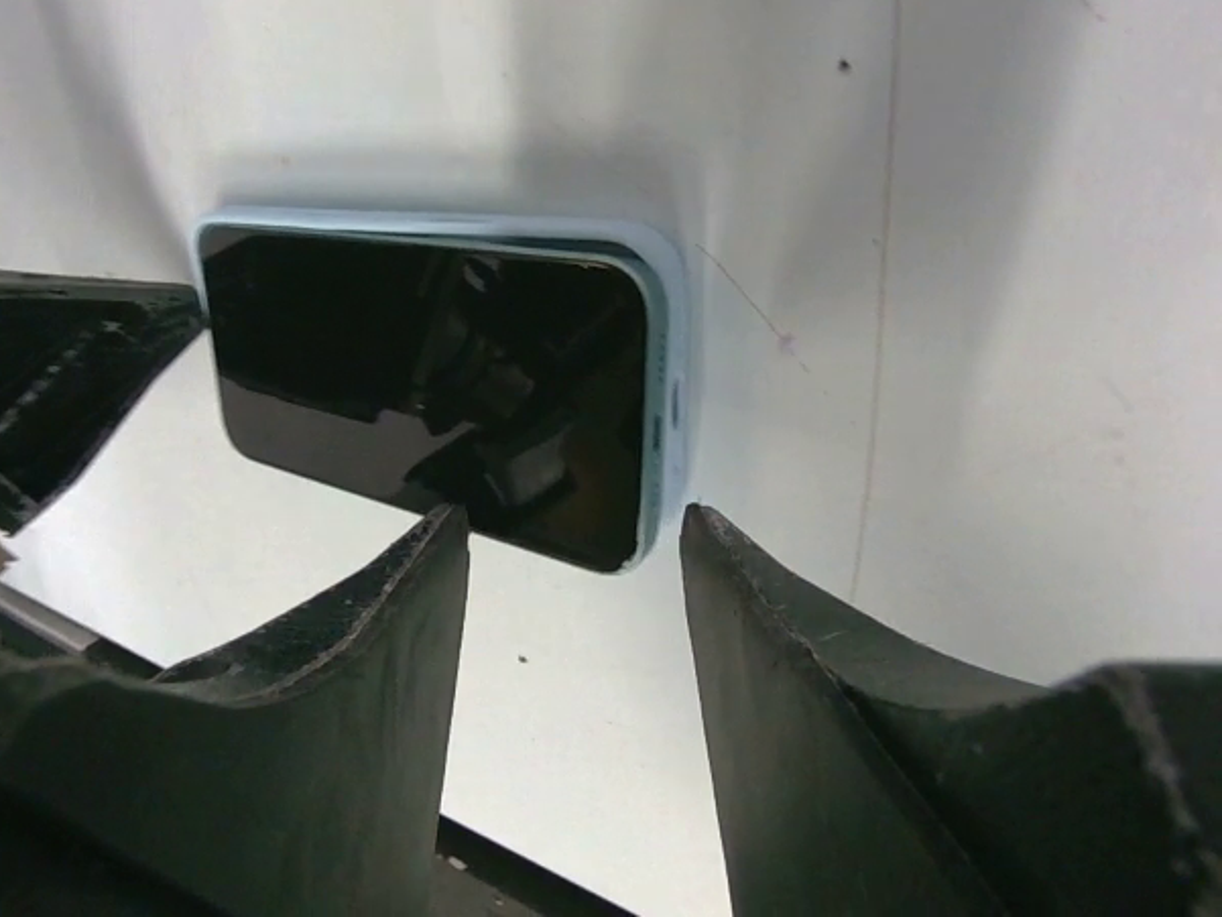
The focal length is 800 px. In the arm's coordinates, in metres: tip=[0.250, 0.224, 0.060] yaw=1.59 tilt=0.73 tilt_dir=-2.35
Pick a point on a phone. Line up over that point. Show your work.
Phone: at (415, 362)
Spot straight below the gripper: (652, 446)
Offset right in the image: about -0.066 m
Offset up in the image: about 0.009 m
Image right, in the arm's axes = (cos(yaw), sin(yaw)) = (cos(1.59), sin(1.59)) = (-0.019, 1.000)
Image up, in the arm's axes = (-sin(yaw), cos(yaw)) = (-1.000, -0.019)
Move = offset right * image right + offset up * image up = -0.066 * (-0.019, 1.000) + 0.009 * (-1.000, -0.019) = (-0.008, -0.066) m
Goal = tip + move = (0.250, 0.224) + (-0.008, -0.066) = (0.242, 0.158) m
Length of the move = sqrt((-0.008)^2 + (-0.066)^2) = 0.066 m
Lined up before the move (within 0.02 m)? 0.066 >= 0.02, so no
